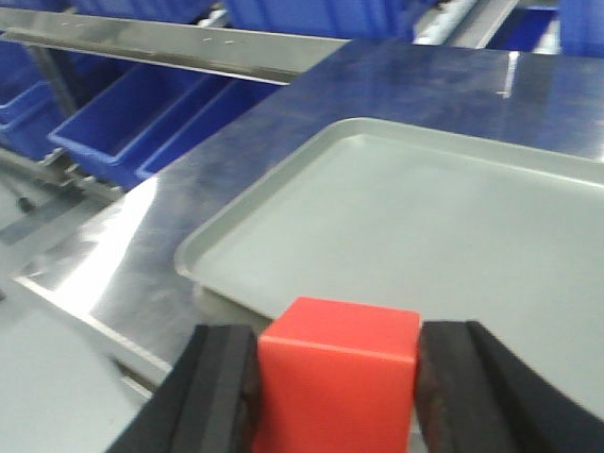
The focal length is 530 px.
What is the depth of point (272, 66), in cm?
81.0
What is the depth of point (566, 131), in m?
0.451
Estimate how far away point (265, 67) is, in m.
0.818
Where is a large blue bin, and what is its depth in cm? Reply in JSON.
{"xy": [337, 7], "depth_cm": 67.1}
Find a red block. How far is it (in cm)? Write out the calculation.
Pixel: (337, 361)
Opposite edges: (262, 390), (411, 403)
Size in the image = sqrt((411 - 262)^2 + (403 - 390)^2) = 150 px
Physical size: about 3.0 cm
Distance from the camera = focal length * physical size / size in the image = 530 * 3.0 / 150 = 10.6 cm
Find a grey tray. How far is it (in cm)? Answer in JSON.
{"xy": [550, 247], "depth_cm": 35.3}
